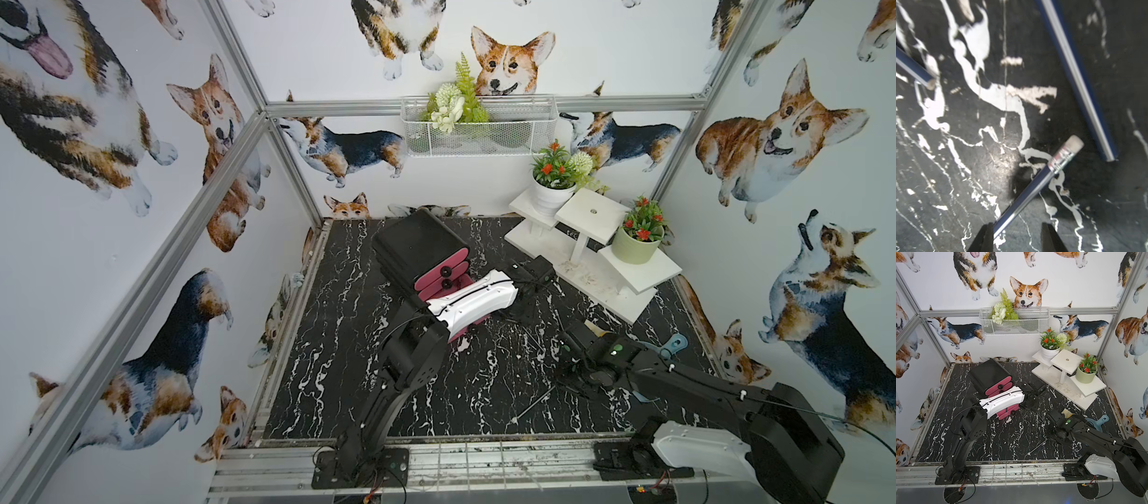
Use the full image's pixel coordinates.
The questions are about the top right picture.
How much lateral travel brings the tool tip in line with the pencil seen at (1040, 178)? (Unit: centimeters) 1.2 centimeters right.
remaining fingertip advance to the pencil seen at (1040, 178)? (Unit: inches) 0.5 inches.
